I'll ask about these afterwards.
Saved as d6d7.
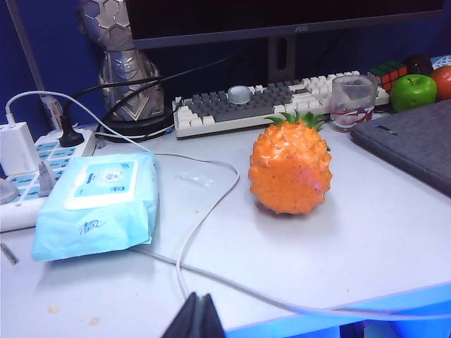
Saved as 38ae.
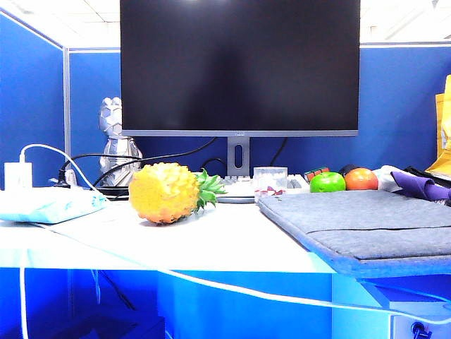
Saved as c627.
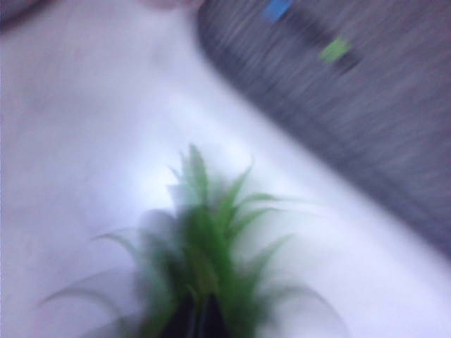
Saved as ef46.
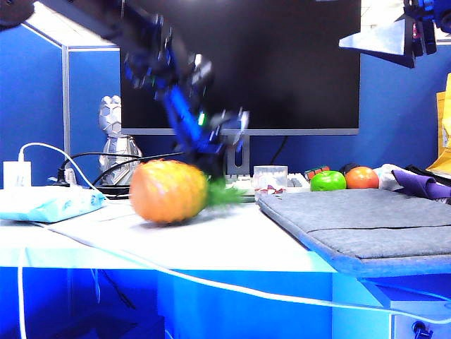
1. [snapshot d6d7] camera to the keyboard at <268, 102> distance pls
66.9cm
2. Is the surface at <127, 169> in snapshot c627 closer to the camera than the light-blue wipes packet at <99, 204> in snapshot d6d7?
Yes
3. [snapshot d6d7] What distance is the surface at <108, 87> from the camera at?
62.3cm
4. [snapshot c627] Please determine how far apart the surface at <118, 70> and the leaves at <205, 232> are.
10.2cm
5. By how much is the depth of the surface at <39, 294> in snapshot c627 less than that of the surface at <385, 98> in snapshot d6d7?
49.8cm
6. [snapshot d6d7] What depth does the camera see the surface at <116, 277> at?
32.9cm
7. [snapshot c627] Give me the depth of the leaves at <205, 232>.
16.4cm
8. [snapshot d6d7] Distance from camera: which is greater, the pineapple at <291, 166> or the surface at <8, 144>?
The surface at <8, 144>
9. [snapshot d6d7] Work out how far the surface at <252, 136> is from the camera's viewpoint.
62.5cm
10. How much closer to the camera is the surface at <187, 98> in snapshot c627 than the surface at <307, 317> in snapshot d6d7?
9.5cm
